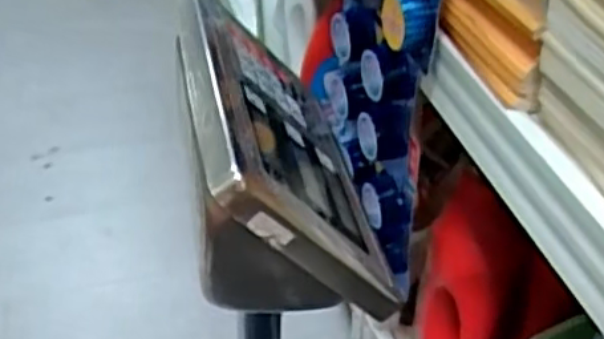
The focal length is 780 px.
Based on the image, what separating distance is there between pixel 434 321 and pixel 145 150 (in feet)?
3.14

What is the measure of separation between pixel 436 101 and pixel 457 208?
0.17m

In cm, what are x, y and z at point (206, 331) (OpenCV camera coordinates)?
(-15.9, 27.0, 128.5)

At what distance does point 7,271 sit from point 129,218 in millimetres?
248

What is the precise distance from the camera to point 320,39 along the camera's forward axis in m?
1.26

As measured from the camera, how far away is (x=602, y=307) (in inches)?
21.92

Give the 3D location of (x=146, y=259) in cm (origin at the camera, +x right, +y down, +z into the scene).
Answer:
(-29.0, 16.8, 143.5)

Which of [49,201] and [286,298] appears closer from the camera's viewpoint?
[286,298]

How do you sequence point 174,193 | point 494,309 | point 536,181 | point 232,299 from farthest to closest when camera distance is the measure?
point 174,193 → point 494,309 → point 536,181 → point 232,299

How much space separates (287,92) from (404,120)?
23.7 centimetres

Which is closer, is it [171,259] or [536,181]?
[536,181]

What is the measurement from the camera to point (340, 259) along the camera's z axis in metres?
0.42

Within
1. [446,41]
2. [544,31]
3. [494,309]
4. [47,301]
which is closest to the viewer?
[544,31]

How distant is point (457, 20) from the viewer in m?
0.64

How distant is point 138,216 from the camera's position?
59.96 inches

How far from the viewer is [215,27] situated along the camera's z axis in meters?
0.52

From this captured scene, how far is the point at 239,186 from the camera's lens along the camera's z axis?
0.38m

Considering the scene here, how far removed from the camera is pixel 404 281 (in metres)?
0.89

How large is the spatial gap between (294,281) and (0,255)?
1.18 meters

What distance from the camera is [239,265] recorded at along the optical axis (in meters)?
0.43

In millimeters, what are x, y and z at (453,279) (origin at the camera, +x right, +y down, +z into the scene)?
(153, 112, 792)

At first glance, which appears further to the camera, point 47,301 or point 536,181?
point 47,301

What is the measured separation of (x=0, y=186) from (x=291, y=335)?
28.70 inches
